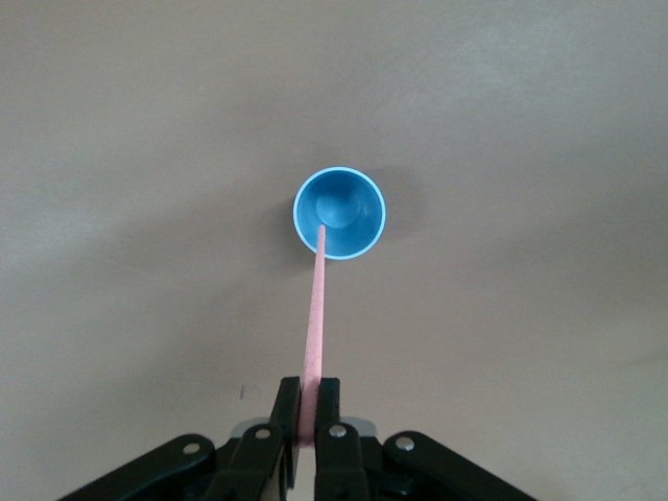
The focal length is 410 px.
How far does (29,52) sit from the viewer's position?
1.371 ft

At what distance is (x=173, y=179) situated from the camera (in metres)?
0.442

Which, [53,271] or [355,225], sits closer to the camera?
[355,225]

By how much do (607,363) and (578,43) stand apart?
1.194ft

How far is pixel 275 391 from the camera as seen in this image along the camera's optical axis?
1.605 feet

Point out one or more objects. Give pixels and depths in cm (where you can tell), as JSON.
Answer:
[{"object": "chopstick", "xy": [314, 312]}, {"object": "cup", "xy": [338, 211], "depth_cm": 43.5}]

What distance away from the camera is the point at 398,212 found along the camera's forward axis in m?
0.447

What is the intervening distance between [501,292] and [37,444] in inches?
23.69

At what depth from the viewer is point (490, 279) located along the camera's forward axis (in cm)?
46.1

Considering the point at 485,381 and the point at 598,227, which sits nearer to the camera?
the point at 598,227

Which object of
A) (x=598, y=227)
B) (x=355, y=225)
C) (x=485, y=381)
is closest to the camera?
(x=355, y=225)

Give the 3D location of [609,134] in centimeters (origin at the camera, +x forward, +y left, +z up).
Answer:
(42.9, -29.3, 12.7)

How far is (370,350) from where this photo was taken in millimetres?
478

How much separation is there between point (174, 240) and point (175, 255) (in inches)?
0.66

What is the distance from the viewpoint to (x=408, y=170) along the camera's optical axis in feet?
1.439

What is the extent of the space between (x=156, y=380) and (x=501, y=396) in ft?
1.380

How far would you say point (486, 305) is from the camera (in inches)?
18.37

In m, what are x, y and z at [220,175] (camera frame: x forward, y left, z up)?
(0.441, 0.126, 0.083)
